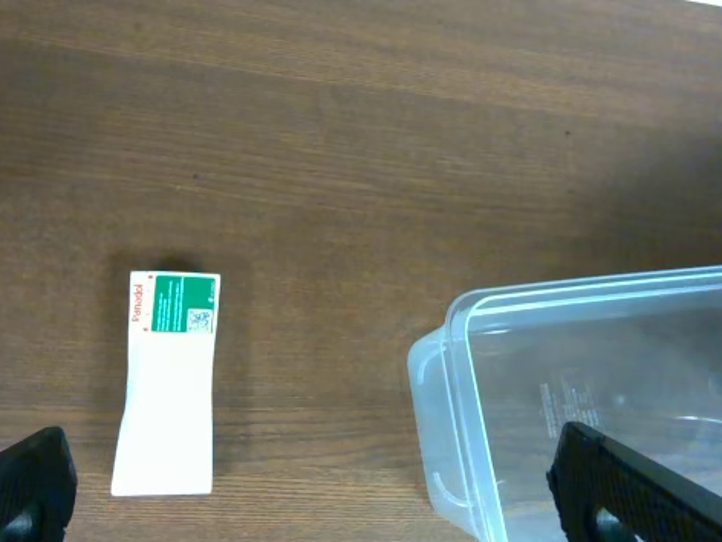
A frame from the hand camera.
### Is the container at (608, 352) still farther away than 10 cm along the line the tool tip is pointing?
yes

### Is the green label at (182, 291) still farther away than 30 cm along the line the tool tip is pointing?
no

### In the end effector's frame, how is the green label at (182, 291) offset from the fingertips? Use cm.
8 cm left, 6 cm down and 18 cm forward

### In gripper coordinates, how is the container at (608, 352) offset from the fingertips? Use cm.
21 cm right, 13 cm down and 22 cm forward

